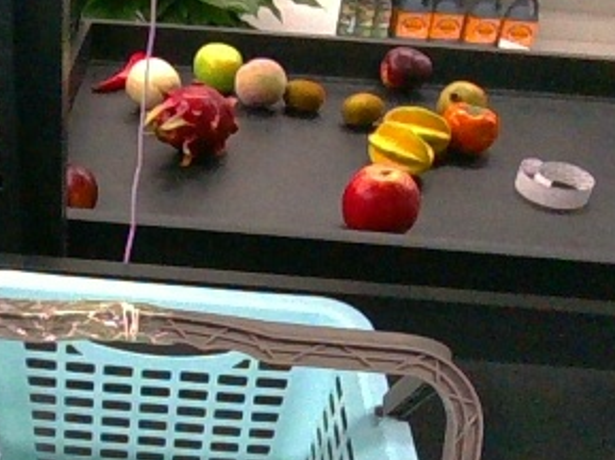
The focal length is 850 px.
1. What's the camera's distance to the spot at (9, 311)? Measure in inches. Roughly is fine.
14 inches
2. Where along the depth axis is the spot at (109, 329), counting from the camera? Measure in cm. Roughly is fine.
34 centimeters
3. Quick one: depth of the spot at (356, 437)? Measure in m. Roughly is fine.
0.52 meters
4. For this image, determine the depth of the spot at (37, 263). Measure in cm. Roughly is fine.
82 centimeters
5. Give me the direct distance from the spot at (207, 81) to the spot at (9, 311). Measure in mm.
1151 millimeters
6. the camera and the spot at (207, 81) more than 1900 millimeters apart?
nope
